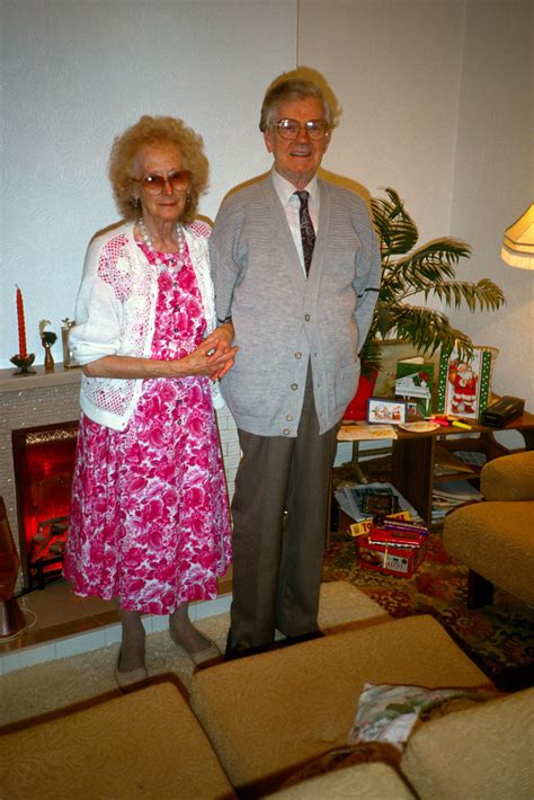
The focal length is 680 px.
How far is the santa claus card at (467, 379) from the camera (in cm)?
313.1
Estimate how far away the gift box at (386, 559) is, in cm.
275.0
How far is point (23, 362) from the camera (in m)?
2.235
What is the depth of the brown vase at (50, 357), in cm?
230.7
